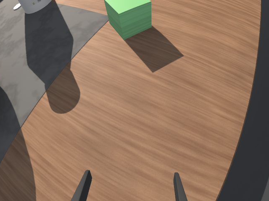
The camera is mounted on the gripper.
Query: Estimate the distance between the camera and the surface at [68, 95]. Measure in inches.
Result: 6.9 inches.
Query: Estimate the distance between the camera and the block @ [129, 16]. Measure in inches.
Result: 6.8 inches.
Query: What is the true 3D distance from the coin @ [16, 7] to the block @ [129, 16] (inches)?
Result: 10.9 inches.
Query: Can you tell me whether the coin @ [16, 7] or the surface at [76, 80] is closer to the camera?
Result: The surface at [76, 80].
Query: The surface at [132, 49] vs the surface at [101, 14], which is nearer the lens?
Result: The surface at [132, 49].
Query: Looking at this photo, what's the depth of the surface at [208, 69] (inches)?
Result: 6.8 inches.
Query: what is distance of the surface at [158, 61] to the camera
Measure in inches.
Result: 7.1 inches.
